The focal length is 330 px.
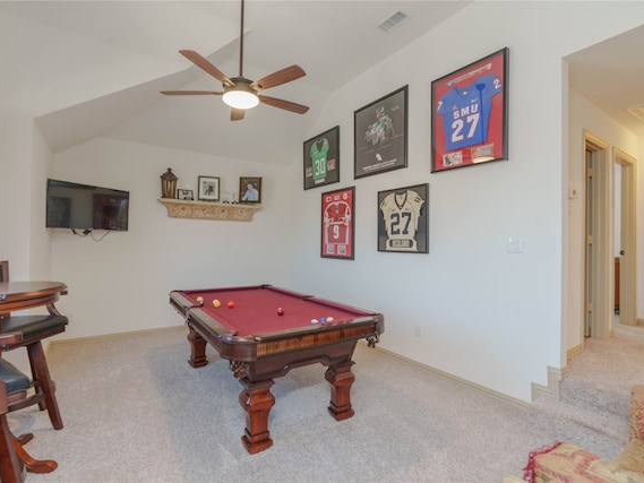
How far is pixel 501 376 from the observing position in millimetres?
2748

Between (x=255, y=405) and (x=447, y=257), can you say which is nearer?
(x=255, y=405)

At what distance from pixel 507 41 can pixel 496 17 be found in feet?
0.88

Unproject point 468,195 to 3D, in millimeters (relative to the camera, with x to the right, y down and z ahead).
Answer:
(1358, -430, 3041)

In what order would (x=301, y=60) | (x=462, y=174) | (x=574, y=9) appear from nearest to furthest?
(x=574, y=9) < (x=462, y=174) < (x=301, y=60)

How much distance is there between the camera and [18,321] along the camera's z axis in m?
2.40

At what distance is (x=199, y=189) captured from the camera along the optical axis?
5154 mm

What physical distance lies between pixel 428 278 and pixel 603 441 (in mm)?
1734

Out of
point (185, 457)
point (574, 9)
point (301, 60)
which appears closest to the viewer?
point (185, 457)

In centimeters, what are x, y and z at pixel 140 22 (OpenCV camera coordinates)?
(-166, -201, 298)

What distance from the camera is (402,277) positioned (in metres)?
3.69

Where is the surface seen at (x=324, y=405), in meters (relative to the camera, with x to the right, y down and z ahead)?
(0.02, 1.31, 2.59)

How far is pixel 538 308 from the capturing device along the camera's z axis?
99.9 inches

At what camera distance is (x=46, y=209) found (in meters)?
3.62

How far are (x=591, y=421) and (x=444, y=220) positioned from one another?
1866 millimetres

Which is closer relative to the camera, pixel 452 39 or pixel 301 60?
pixel 452 39

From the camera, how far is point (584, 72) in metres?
2.67

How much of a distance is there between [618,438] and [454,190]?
6.99ft

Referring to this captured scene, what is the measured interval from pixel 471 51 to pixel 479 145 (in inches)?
35.2

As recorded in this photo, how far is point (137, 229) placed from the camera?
4.67m

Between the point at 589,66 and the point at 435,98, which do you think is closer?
the point at 589,66

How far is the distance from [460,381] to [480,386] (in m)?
0.19

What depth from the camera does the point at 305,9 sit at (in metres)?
3.05
